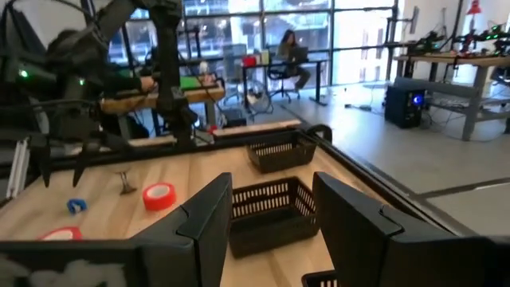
Along the approach axis only, how far from the fingertips to the black baskets @ [271, 209]? Measure in meters.
Answer: I'd say 0.287 meters.
In this wrist-cam shot, should you move up or down to point straight at the black baskets @ [271, 209]?
Answer: Camera frame says down.
